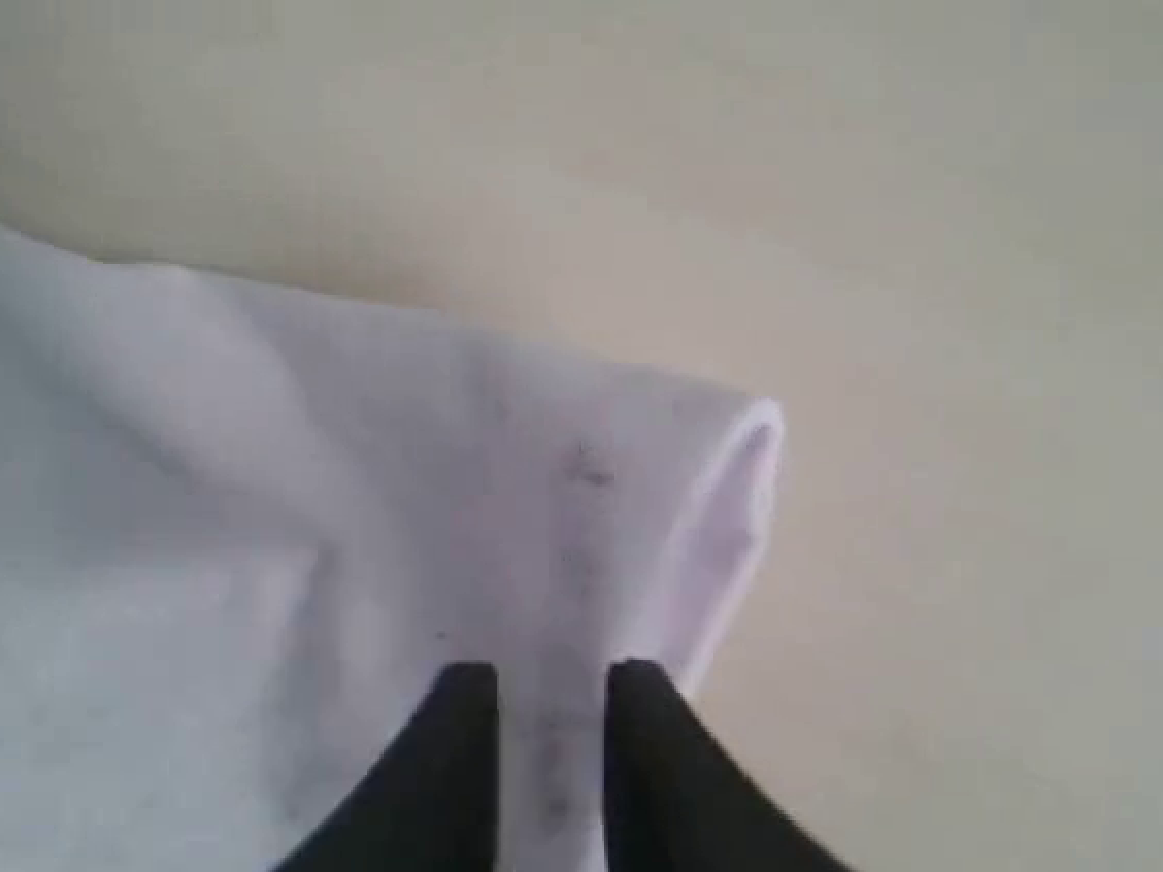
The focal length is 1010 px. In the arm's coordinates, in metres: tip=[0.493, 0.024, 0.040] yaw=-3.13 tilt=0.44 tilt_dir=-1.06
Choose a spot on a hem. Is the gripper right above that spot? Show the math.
Hem: pixel (751, 438)
Spot straight below the gripper: (621, 656)
Error right in the image ≈ 0.021 m
Error up in the image ≈ 0.040 m
Image right, in the arm's axes = (cos(yaw), sin(yaw)) = (cos(-3.13), sin(-3.13)) = (-1.000, -0.012)
Image up, in the arm's axes = (-sin(yaw), cos(yaw)) = (0.012, -1.000)
Move = error right × image right + error up × image up = 0.021 × (-1.000, -0.012) + 0.040 × (0.012, -1.000) = (-0.021, -0.040) m
New position = tip + move = (0.493, 0.024) + (-0.021, -0.040) = (0.472, -0.016) m
Length of the move = √((-0.021)² + (-0.040)²) = 0.045 m
Lined up (within 0.02 m)? 0.045 ≥ 0.02, so no
